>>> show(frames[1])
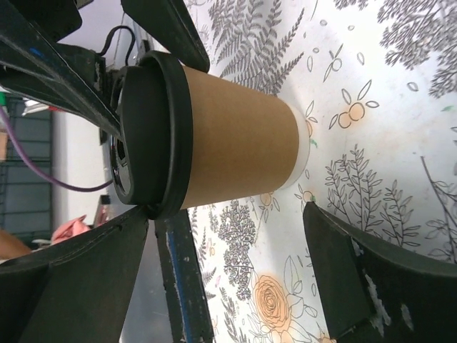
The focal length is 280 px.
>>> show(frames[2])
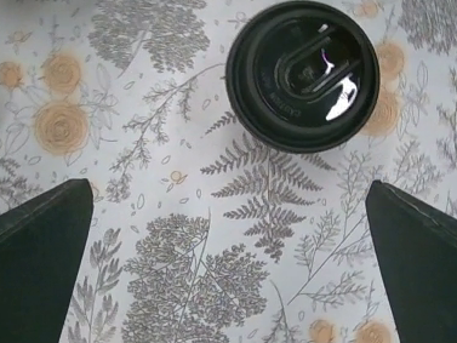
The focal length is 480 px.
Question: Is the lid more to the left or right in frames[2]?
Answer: right

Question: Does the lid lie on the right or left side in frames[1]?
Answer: left

